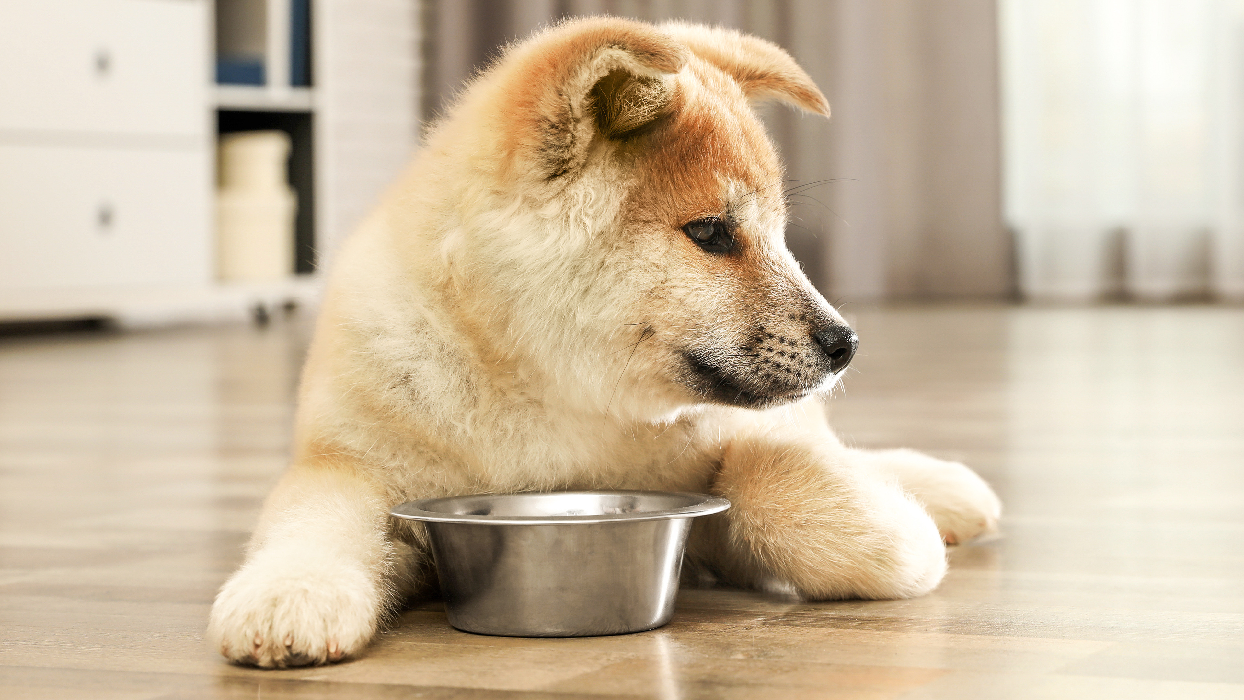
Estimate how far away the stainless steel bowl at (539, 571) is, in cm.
169.4
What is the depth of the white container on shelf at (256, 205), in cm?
535.3
